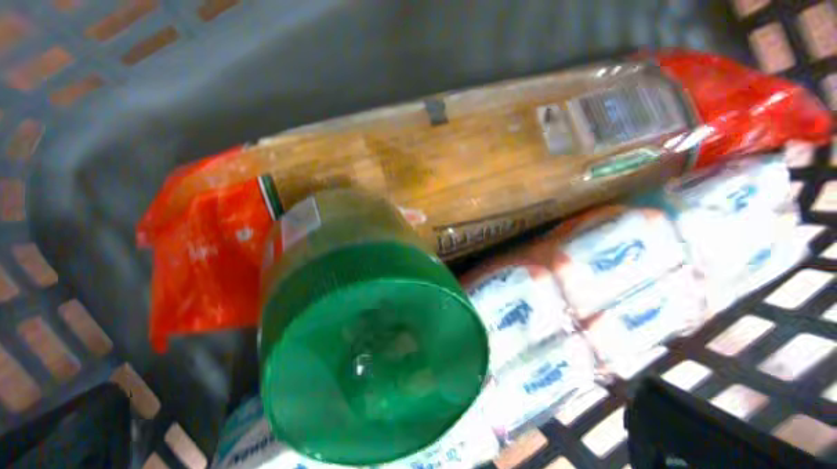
Q1. Would it be a mistake to say the green-lidded jar located at 366,344 is farther from the camera than the long red-ended spaghetti pack located at 478,138?
A. yes B. no
A1. A

Q2. Is the sign of range_to(the green-lidded jar located at 366,344) minus range_to(the long red-ended spaghetti pack located at 478,138) positive or negative?
A. negative B. positive
A2. A

